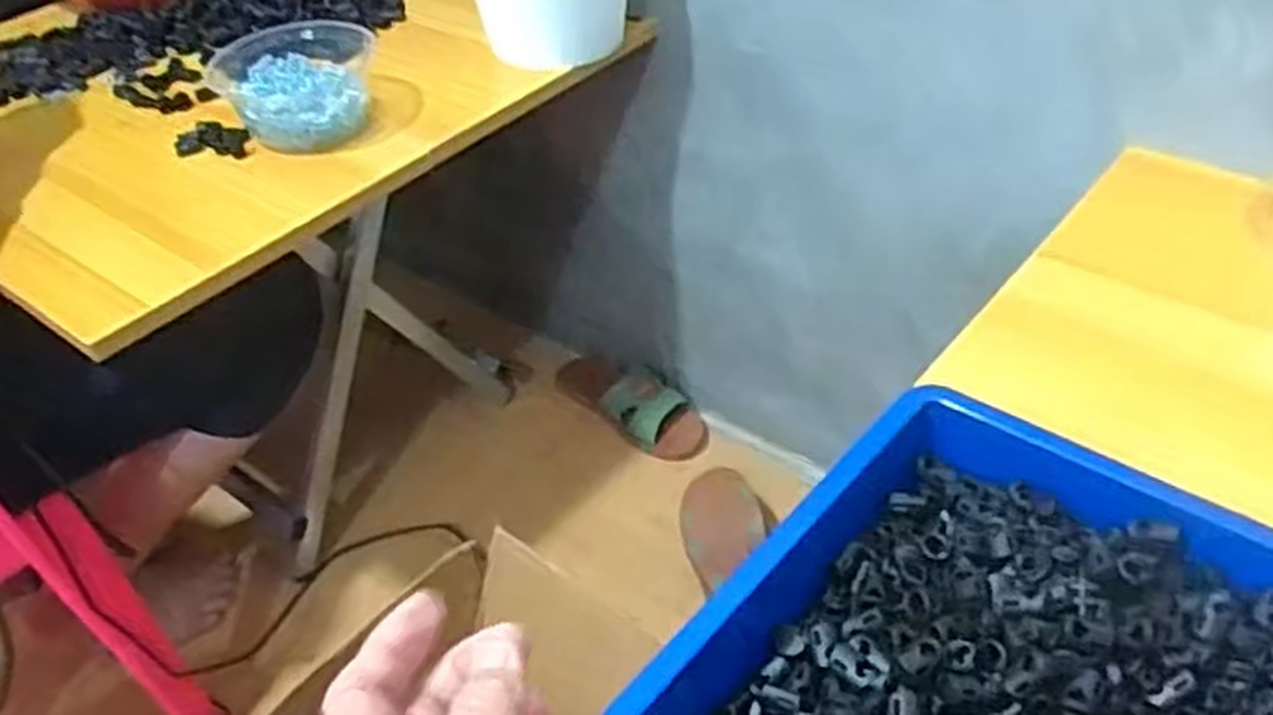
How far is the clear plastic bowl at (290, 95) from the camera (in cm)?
87.1
